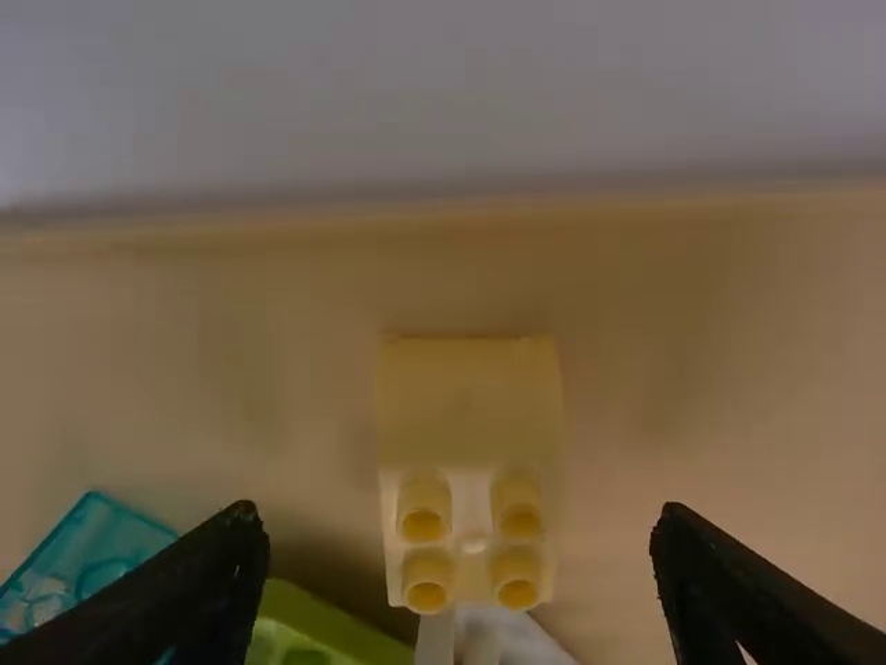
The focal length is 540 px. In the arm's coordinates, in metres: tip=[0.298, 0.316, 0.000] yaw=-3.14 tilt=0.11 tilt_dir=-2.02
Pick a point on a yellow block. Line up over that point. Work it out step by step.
Yellow block: at (471, 402)
Going straight down, the gripper lands at: (457, 532)
Error right in the image: about 0.003 m
Error up in the image: about 0.022 m
Image right, in the arm's axes = (cos(yaw), sin(yaw)) = (cos(-3.14), sin(-3.14)) = (-1.000, -0.002)
Image up, in the arm's axes = (-sin(yaw), cos(yaw)) = (0.002, -1.000)
Move = error right * image right + error up * image up = 0.003 * (-1.000, -0.002) + 0.022 * (0.002, -1.000) = (-0.003, -0.022) m
New position = tip + move = (0.298, 0.316) + (-0.003, -0.022) = (0.295, 0.294) m
Distance to move = sqrt((-0.003)^2 + (-0.022)^2) = 0.022 m
Lined up before moving (within 0.02 m)? 0.022 >= 0.02, so no
